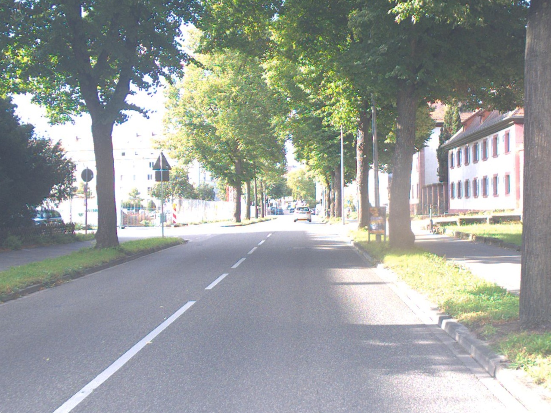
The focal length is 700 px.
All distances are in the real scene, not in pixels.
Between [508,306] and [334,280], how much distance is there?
5612mm

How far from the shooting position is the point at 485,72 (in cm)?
1949

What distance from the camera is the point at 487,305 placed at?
29.4ft

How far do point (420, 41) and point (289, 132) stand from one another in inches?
1844

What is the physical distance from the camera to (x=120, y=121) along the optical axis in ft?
67.5

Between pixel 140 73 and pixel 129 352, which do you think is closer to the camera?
pixel 129 352

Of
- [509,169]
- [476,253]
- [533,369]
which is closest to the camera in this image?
[533,369]

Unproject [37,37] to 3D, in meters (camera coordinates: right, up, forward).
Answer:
(-6.68, 4.54, 20.07)

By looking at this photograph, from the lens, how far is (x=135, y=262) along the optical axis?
66.7 feet

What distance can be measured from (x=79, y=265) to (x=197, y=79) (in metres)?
39.8

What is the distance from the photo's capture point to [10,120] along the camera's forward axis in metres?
27.3

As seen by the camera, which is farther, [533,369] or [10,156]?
[10,156]

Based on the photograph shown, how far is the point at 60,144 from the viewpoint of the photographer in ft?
93.0

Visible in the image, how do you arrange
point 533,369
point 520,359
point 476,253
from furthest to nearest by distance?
point 476,253 → point 520,359 → point 533,369

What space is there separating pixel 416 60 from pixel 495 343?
37.3ft

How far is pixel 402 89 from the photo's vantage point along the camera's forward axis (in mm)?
17470

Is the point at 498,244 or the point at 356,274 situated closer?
the point at 356,274

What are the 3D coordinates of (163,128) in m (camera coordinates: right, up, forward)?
(-8.79, 5.88, 55.80)

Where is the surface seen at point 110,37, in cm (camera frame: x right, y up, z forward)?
(-460, 452, 1982)

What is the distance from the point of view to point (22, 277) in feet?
46.3

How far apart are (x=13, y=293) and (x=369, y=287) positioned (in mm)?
6437

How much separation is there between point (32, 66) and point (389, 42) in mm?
11413

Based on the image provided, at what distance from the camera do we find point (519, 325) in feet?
24.3
